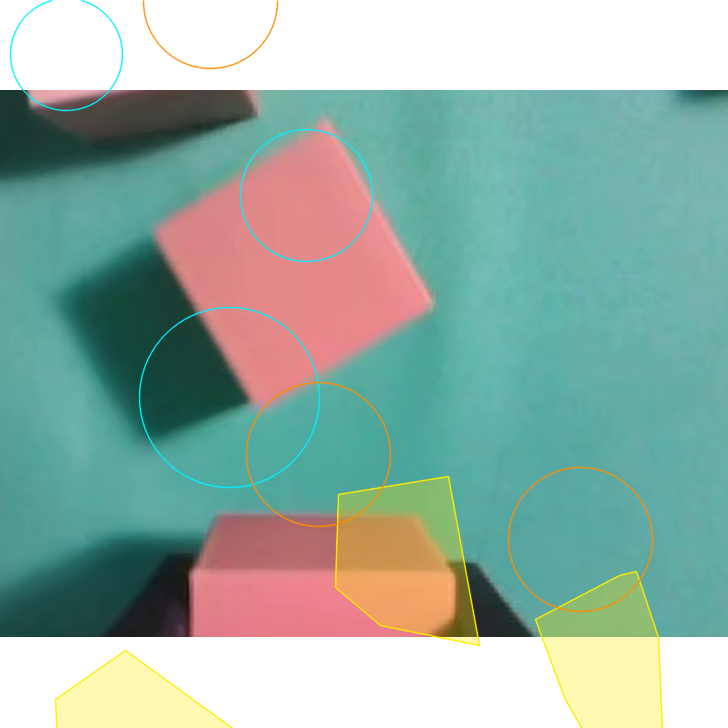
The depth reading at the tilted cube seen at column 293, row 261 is 125mm.
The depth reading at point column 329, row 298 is 125mm.
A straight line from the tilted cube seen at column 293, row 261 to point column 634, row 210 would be 65mm long.
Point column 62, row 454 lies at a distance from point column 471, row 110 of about 92mm.
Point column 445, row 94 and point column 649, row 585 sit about 93mm from each other.
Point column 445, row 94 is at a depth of 153mm.
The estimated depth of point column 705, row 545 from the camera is 161mm.
